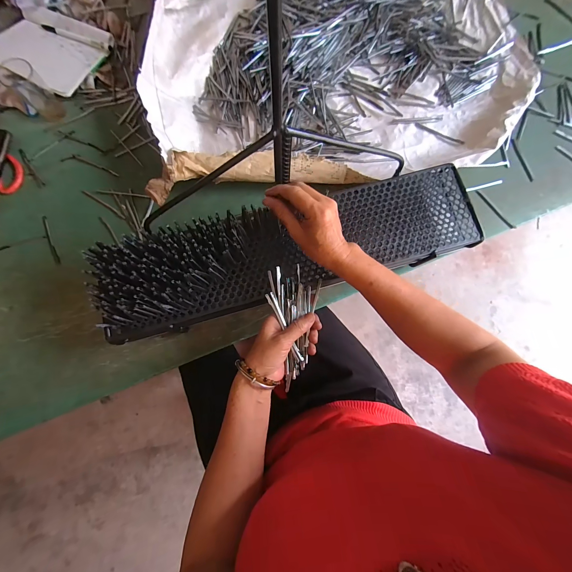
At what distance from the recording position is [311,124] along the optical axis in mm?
523

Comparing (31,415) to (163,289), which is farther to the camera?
(31,415)

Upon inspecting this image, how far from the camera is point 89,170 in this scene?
50.2 cm

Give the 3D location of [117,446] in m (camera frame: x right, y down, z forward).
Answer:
(-0.665, 0.634, 1.001)

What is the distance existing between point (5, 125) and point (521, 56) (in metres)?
1.094

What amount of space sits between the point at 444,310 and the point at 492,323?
109.0 cm

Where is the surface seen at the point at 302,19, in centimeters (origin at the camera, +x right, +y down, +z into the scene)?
(3.5, -57.5, 54.7)

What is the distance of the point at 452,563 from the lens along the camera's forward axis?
0.552 ft

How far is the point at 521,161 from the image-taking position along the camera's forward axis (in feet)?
1.764

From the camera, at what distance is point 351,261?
0.328 meters

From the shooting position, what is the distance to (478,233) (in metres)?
0.413

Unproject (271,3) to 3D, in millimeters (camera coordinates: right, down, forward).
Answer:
(-9, -180, 162)

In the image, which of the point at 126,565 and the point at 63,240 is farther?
the point at 126,565

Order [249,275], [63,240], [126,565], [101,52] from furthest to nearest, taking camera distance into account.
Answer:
[126,565], [101,52], [63,240], [249,275]

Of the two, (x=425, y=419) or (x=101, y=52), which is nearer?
(x=101, y=52)

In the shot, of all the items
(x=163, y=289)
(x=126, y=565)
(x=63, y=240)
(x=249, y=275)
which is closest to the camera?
(x=163, y=289)

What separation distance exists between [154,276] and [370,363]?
16.33 inches

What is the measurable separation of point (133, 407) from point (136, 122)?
0.995 m

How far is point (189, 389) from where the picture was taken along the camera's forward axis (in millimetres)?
518

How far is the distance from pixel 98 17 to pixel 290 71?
435 millimetres

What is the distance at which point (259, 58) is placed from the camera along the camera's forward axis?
53.7cm

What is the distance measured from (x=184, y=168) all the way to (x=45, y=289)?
1.101 ft

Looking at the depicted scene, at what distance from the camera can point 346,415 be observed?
397 mm
